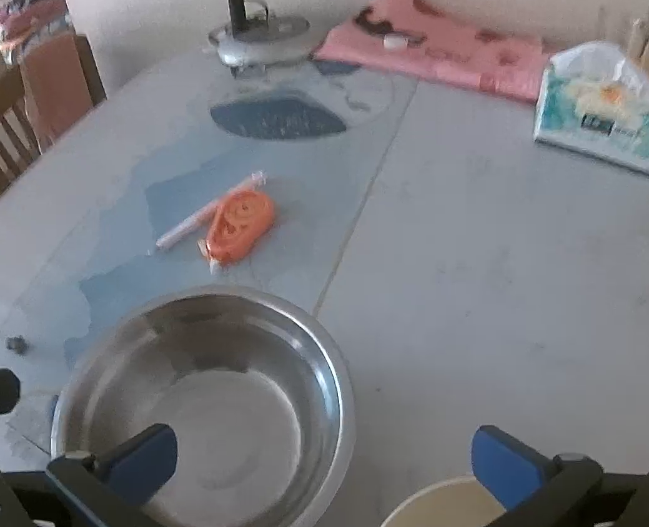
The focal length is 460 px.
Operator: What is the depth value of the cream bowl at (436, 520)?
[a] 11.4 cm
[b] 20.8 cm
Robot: [b] 20.8 cm
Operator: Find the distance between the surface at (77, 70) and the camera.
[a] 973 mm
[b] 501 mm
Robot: [a] 973 mm
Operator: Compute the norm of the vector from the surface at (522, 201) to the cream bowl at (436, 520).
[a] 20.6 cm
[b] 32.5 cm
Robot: [b] 32.5 cm
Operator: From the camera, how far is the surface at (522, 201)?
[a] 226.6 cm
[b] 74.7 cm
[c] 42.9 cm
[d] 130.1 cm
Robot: [c] 42.9 cm
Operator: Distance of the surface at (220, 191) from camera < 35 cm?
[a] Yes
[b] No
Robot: [b] No
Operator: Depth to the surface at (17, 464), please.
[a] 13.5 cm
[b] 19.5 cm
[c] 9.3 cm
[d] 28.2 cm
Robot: [d] 28.2 cm
